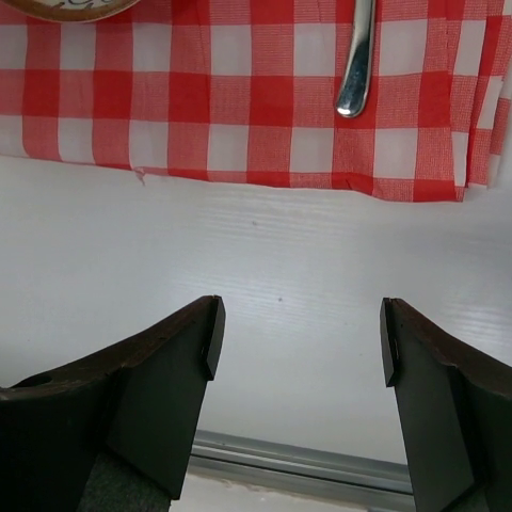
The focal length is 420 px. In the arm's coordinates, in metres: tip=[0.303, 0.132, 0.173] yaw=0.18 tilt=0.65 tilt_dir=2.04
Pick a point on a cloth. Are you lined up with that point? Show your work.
Cloth: pixel (198, 90)
Where the gripper would land if lowered vertically: (356, 225)
Offset right in the image ≈ -0.104 m
Offset up in the image ≈ 0.091 m
Image right, in the arm's axes = (cos(yaw), sin(yaw)) = (cos(0.18), sin(0.18)) = (0.984, 0.179)
Image up, in the arm's axes = (-sin(yaw), cos(yaw)) = (-0.179, 0.984)
Move = offset right × image right + offset up × image up = -0.104 × (0.984, 0.179) + 0.091 × (-0.179, 0.984) = (-0.119, 0.071) m
New position = tip + move = (0.303, 0.132) + (-0.119, 0.071) = (0.184, 0.203) m
Distance to move = √((-0.119)² + 0.071²) = 0.139 m
Lined up (within 0.02 m)? 0.139 ≥ 0.02, so no
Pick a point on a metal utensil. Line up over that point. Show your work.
Metal utensil: pixel (353, 93)
Where the gripper would land if lowered vertically: (356, 225)
Offset right in the image ≈ -0.002 m
Offset up in the image ≈ 0.087 m
Image right, in the arm's axes = (cos(yaw), sin(yaw)) = (cos(0.18), sin(0.18)) = (0.984, 0.179)
Image up, in the arm's axes = (-sin(yaw), cos(yaw)) = (-0.179, 0.984)
Move = offset right × image right + offset up × image up = -0.002 × (0.984, 0.179) + 0.087 × (-0.179, 0.984) = (-0.018, 0.085) m
New position = tip + move = (0.303, 0.132) + (-0.018, 0.085) = (0.285, 0.217) m
Distance to move = √((-0.018)² + 0.085²) = 0.087 m
Already lined up (within 0.02 m)? 0.087 ≥ 0.02, so no
